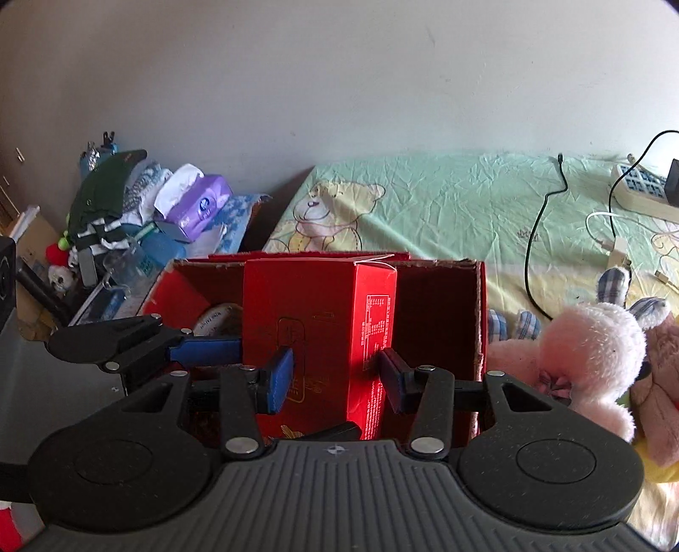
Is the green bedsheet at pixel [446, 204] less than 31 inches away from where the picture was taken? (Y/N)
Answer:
Y
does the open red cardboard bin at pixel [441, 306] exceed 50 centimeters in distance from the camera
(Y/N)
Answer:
N
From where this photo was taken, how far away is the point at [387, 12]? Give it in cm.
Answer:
35.8 centimeters
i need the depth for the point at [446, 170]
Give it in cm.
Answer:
49.4 centimeters
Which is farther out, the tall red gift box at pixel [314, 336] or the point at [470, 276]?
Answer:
The point at [470, 276]
